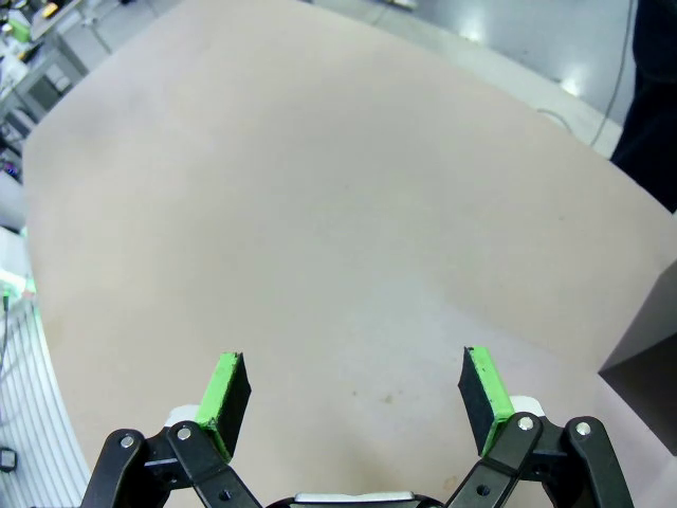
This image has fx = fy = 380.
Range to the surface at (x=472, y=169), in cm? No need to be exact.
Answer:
about 34 centimetres
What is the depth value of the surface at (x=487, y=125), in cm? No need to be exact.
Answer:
about 36 centimetres
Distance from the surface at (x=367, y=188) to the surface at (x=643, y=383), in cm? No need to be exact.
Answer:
about 28 centimetres
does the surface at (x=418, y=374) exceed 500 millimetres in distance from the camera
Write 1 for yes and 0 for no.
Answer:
0
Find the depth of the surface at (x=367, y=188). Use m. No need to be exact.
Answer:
about 0.36 metres
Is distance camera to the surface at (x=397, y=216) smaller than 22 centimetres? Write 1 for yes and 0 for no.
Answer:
0
